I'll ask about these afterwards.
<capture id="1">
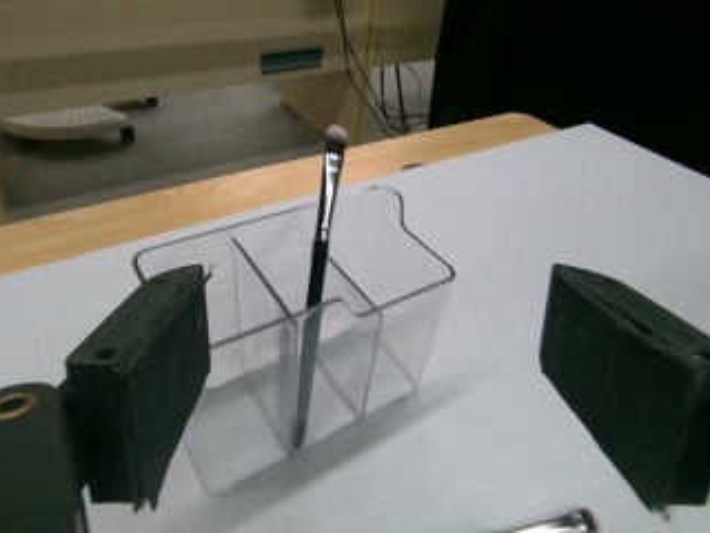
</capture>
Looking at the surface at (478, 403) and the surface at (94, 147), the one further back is the surface at (94, 147).
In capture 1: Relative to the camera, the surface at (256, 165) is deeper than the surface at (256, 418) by 149 cm.
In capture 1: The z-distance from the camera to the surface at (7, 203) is 137 cm.
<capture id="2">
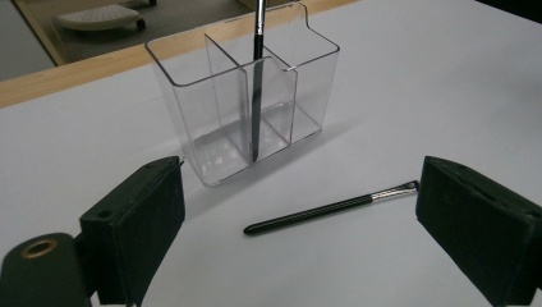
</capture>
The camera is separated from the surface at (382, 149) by 26 cm.
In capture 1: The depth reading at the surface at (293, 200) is 41 cm.
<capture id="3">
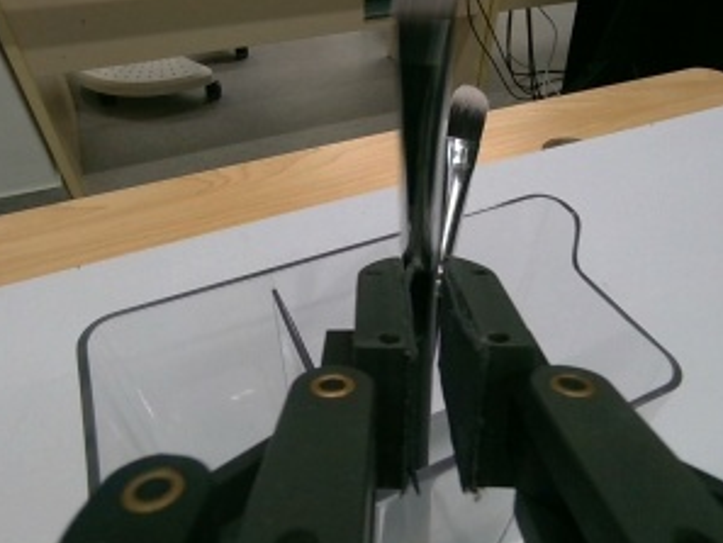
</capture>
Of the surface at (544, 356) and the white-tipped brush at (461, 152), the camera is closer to the surface at (544, 356).
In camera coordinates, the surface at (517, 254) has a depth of 16 cm.
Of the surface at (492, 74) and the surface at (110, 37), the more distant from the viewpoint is the surface at (492, 74).
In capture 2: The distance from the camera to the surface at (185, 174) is 24 cm.
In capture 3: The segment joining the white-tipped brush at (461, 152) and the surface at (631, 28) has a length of 141 cm.
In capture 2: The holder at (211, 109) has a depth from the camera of 17 cm.
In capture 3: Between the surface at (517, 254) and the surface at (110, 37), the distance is 125 cm.
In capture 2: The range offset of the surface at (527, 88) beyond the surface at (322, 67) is 11 cm.
